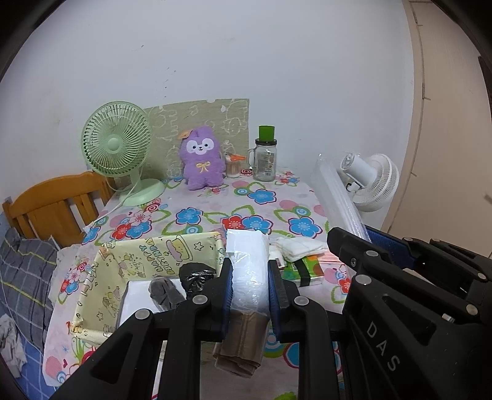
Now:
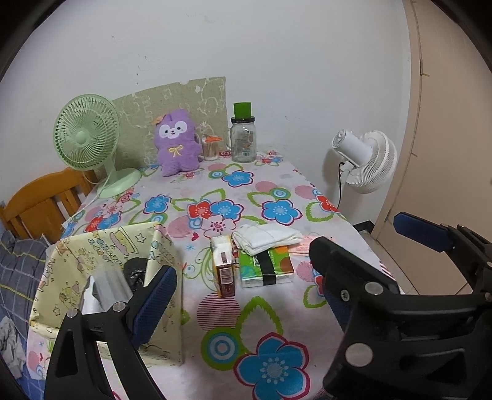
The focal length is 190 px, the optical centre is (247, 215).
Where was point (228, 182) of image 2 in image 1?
[255, 200]
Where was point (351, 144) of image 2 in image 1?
[358, 167]
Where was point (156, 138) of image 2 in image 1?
[182, 152]
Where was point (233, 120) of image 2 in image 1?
[257, 142]
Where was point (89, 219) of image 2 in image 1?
[114, 225]
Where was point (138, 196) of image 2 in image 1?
[167, 207]
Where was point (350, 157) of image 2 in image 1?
[356, 178]
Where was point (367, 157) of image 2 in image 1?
[372, 179]
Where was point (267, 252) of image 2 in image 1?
[301, 260]
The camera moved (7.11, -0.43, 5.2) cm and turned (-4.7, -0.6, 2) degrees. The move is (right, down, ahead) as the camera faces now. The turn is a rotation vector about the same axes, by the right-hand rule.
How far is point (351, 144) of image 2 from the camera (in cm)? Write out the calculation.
Match in image 1: (358, 167)
Lens distortion: too large to triangulate
Estimated depth ≈ 59.8 cm
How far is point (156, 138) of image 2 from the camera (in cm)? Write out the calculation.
Match in image 1: (182, 152)
Lens distortion: too large to triangulate
Estimated depth ≈ 51.0 cm
